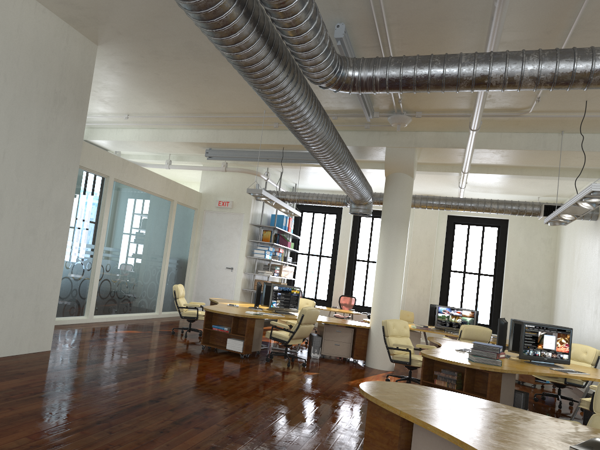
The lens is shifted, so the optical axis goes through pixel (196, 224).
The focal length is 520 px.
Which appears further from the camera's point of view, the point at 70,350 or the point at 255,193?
the point at 255,193

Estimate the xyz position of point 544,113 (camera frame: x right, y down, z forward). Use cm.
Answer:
(529, -169, 790)

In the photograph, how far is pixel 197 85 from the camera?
8.71 m

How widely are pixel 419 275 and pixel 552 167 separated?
17.7 ft

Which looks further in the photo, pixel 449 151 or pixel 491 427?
pixel 449 151

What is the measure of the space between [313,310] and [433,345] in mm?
2381

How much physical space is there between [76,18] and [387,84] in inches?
161

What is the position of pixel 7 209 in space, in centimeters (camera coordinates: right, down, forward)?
(-230, -19, 634)

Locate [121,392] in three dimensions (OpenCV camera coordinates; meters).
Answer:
(-0.80, 1.80, 5.58)

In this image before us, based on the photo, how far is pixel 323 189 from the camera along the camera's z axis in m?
16.9

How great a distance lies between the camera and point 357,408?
6.33 meters

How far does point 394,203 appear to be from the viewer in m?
9.87

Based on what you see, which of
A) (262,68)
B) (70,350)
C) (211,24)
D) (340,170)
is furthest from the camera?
(340,170)

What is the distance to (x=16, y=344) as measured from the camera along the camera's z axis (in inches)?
263

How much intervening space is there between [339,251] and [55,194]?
11.7 m

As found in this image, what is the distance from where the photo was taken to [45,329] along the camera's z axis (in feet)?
23.4

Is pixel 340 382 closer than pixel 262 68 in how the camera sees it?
No

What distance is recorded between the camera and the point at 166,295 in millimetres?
13667

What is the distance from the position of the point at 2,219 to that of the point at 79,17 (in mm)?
2806

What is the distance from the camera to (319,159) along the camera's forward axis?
8.10 metres

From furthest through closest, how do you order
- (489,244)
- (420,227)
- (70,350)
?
(489,244), (420,227), (70,350)

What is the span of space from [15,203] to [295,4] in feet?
13.8

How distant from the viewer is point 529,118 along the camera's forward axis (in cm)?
817
